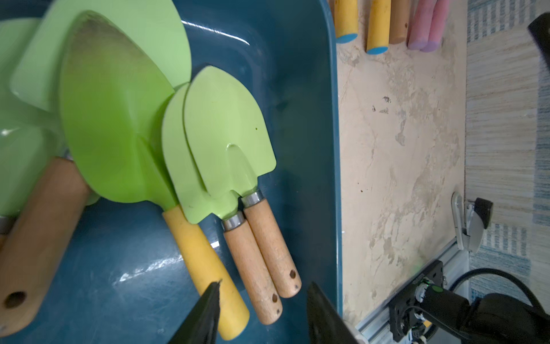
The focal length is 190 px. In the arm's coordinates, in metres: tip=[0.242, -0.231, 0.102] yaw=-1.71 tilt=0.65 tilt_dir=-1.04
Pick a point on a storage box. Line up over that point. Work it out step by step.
Storage box: pixel (333, 142)
Going straight down, the gripper lands at: (221, 225)
Offset right in the picture ≈ 0.069 m
Offset up in the picture ≈ 0.062 m
Picture right, in the arm's axes = (cos(yaw), sin(yaw)) = (cos(-1.71), sin(-1.71)) = (-0.139, -0.990)
Picture up, in the arm's axes = (-sin(yaw), cos(yaw)) = (0.990, -0.139)
Move = offset right × picture right + offset up × picture up = 0.069 × (-0.139, -0.990) + 0.062 × (0.990, -0.139) = (0.052, -0.077) m
Target = tip + move = (0.242, -0.231) + (0.052, -0.077) = (0.294, -0.308) m
Length of the move = √(0.052² + (-0.077)²) = 0.093 m
Lined up before moving (within 0.02 m)? 0.093 ≥ 0.02, so no
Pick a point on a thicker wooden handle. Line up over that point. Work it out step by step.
Thicker wooden handle: pixel (38, 238)
Going straight down, the gripper lands at: (221, 225)
Offset right in the picture ≈ -0.098 m
Offset up in the picture ≈ 0.017 m (measured parallel to the ground, though from here the point appears below the landing spot)
Picture right, in the arm's axes = (cos(yaw), sin(yaw)) = (cos(-1.71), sin(-1.71)) = (-0.139, -0.990)
Picture up, in the arm's axes = (-sin(yaw), cos(yaw)) = (0.990, -0.139)
Move = offset right × picture right + offset up × picture up = -0.098 × (-0.139, -0.990) + 0.017 × (0.990, -0.139) = (0.030, 0.095) m
Target = tip + move = (0.242, -0.231) + (0.030, 0.095) = (0.272, -0.136) m
Length of the move = √(0.030² + 0.095²) = 0.100 m
Lined up before moving (within 0.02 m)? 0.100 ≥ 0.02, so no
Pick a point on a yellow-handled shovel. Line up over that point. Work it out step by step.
Yellow-handled shovel: pixel (205, 261)
Going straight down, the gripper lands at: (221, 225)
Offset right in the picture ≈ -0.017 m
Offset up in the picture ≈ -0.017 m
Picture right, in the arm's axes = (cos(yaw), sin(yaw)) = (cos(-1.71), sin(-1.71)) = (-0.139, -0.990)
Picture up, in the arm's axes = (-sin(yaw), cos(yaw)) = (0.990, -0.139)
Move = offset right × picture right + offset up × picture up = -0.017 × (-0.139, -0.990) + (-0.017) × (0.990, -0.139) = (-0.014, 0.019) m
Target = tip + move = (0.242, -0.231) + (-0.014, 0.019) = (0.228, -0.212) m
Length of the move = √((-0.014)² + 0.019²) = 0.024 m
Lined up before moving (within 0.02 m)? 0.024 ≥ 0.02, so no
